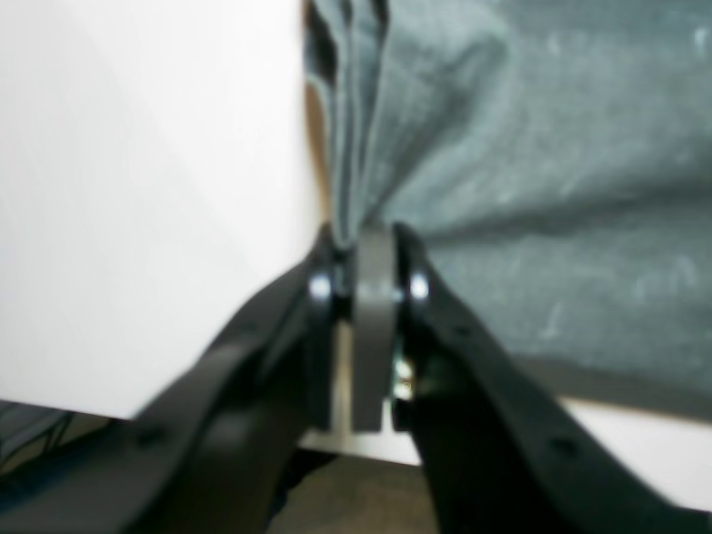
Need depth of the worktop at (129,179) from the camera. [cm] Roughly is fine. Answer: 17 cm.
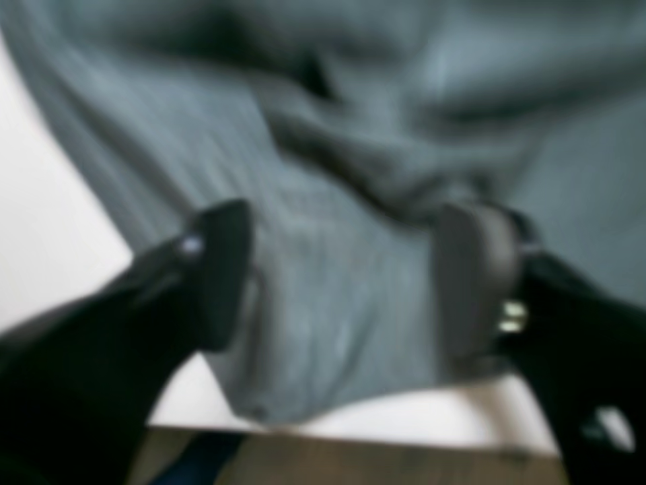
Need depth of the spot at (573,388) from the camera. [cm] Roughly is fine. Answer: 6 cm.
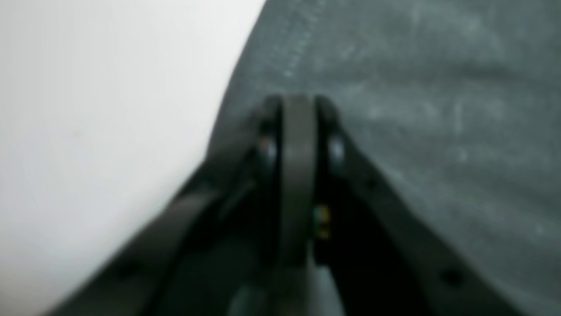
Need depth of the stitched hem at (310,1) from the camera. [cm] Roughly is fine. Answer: 12 cm.
